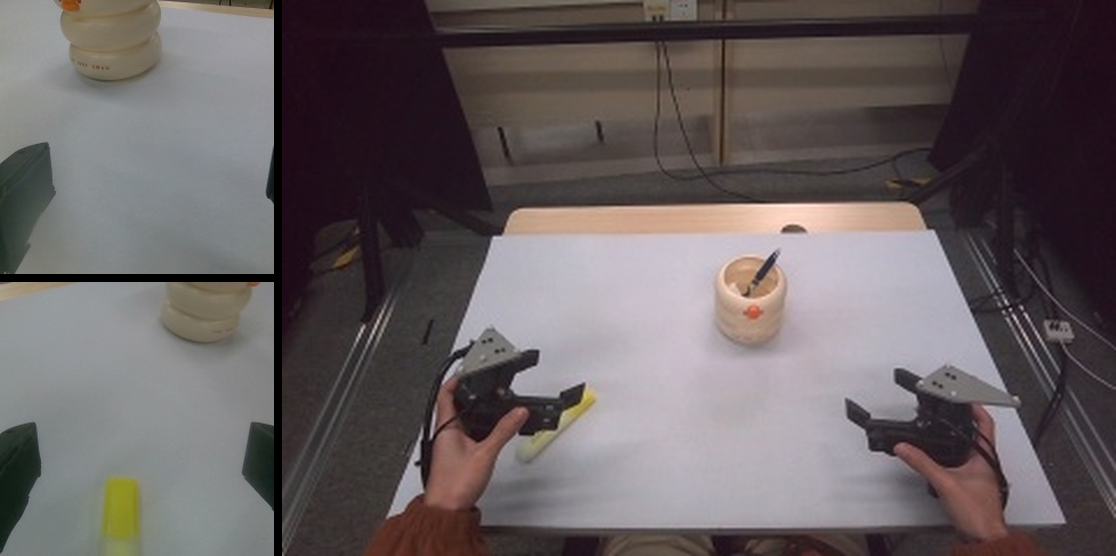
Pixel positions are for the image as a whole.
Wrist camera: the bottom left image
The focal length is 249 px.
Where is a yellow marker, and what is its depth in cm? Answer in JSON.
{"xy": [120, 512], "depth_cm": 16.3}
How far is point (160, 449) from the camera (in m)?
0.214
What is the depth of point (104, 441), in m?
0.216
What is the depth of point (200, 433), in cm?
22.7
